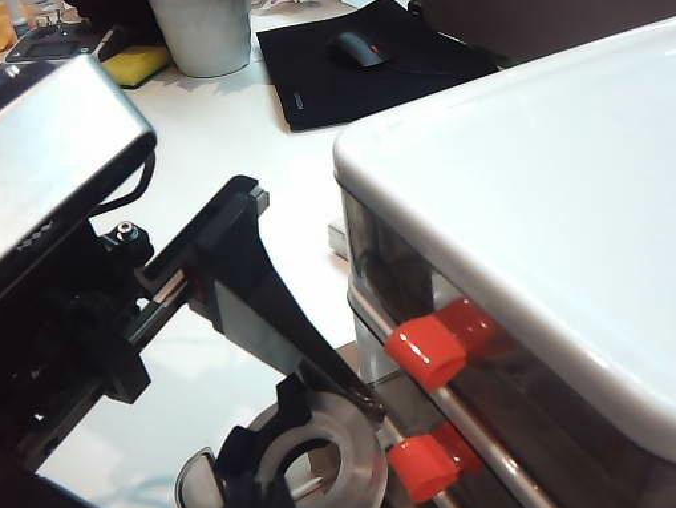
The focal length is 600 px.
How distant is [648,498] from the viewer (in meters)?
0.11

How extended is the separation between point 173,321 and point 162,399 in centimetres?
7.9

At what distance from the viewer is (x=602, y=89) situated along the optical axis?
18.6cm

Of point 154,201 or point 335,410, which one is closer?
point 335,410

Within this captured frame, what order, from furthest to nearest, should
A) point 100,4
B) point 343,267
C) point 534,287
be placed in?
point 100,4, point 343,267, point 534,287

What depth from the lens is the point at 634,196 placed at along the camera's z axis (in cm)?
14.1

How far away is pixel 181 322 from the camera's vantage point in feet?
1.58

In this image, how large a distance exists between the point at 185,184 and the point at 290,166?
116 mm

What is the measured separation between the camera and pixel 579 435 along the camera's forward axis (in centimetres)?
11.9

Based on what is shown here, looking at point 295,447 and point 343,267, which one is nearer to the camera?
point 295,447

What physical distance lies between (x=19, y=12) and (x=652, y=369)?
1260 millimetres

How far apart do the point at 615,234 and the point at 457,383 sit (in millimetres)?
55

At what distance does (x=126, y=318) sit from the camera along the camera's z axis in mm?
193

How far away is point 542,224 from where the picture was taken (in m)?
0.14

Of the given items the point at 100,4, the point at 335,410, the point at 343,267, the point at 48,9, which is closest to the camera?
the point at 335,410

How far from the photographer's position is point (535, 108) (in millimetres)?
179

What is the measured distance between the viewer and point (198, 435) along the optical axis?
0.39 m

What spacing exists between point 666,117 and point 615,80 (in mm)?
26

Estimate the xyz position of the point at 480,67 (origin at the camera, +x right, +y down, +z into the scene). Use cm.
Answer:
(18.1, -23.8, 78.2)

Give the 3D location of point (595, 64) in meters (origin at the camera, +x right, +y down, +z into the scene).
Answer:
(0.083, -0.061, 0.200)

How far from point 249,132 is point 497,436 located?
0.65 meters

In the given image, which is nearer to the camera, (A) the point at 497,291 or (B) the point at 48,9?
(A) the point at 497,291

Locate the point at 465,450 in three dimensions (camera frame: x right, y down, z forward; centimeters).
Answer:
(3.6, 5.5, 17.0)
